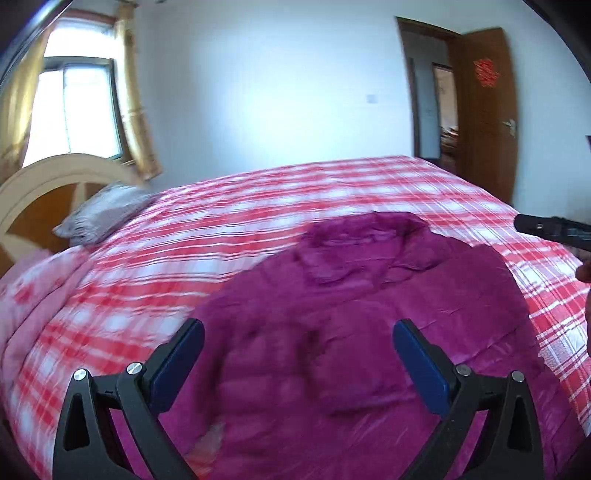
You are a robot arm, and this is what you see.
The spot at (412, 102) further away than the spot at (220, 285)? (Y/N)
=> Y.
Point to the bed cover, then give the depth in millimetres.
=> (258, 229), 540 millimeters
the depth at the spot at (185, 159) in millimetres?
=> About 1876 millimeters.
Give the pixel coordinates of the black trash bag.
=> No black trash bag in this image.
